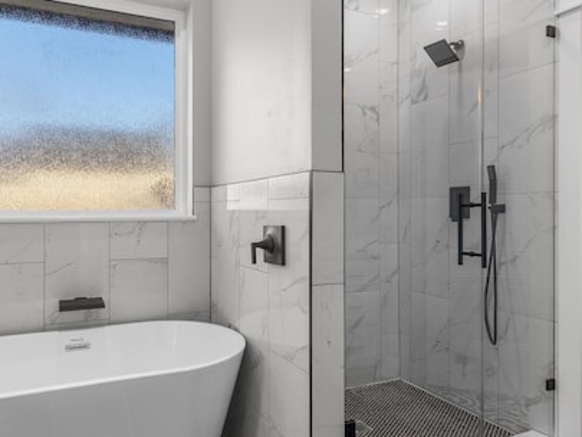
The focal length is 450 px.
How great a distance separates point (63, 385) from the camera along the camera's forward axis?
137cm

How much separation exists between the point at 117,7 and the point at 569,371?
2849 mm

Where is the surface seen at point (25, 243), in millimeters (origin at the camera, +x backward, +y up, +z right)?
(-2037, -120, -1283)

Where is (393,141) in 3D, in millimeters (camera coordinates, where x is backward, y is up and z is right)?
(-2659, 427, 554)

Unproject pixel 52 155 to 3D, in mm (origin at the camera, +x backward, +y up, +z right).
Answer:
(-2242, 329, -1250)

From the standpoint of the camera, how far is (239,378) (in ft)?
6.92

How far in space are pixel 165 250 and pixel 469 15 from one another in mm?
1920

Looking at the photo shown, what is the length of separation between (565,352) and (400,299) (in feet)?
2.53

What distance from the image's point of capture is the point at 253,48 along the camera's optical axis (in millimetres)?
2032

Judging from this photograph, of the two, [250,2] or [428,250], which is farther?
[428,250]

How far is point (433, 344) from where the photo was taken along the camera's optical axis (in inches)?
101

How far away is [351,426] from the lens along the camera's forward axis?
170 centimetres

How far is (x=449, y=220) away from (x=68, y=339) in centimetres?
198

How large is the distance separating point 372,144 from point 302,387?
58.7 inches

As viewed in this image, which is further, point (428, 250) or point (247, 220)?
point (428, 250)

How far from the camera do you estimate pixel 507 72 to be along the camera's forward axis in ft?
7.69

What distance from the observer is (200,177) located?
2478 millimetres

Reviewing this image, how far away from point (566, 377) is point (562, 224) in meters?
0.68

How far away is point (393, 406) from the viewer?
2.49 metres

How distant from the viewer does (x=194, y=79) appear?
248 cm
